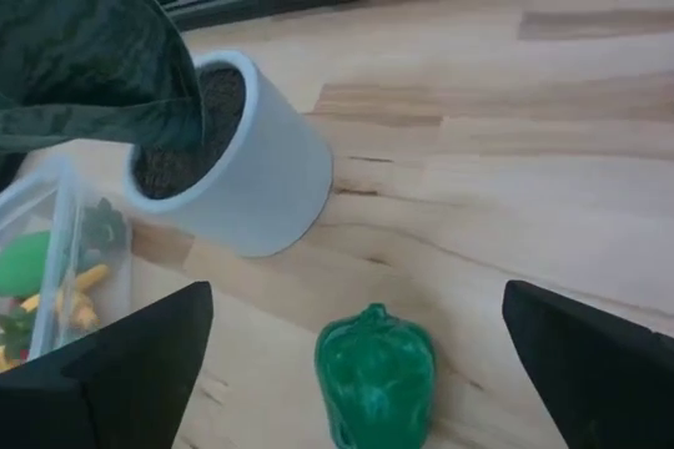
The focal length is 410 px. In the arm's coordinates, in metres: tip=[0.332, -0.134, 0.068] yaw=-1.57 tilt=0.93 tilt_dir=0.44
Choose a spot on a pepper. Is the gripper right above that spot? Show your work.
Pepper: pixel (376, 372)
Going straight down, the gripper lands at: (425, 334)
Error right in the picture: about -0.015 m
Error up in the picture: about -0.014 m
Picture right, in the arm's axes = (cos(yaw), sin(yaw)) = (cos(-1.57), sin(-1.57)) = (0.001, -1.000)
Picture up, in the arm's axes = (-sin(yaw), cos(yaw)) = (1.000, 0.001)
Move = error right * picture right + error up * picture up = -0.015 * (0.001, -1.000) + (-0.014) * (1.000, 0.001) = (-0.014, 0.015) m
Goal = tip + move = (0.332, -0.134) + (-0.014, 0.015) = (0.318, -0.119) m
Distance to move = sqrt((-0.014)^2 + 0.015^2) = 0.021 m
Lined up (within 0.02 m)? 0.021 >= 0.02, so no
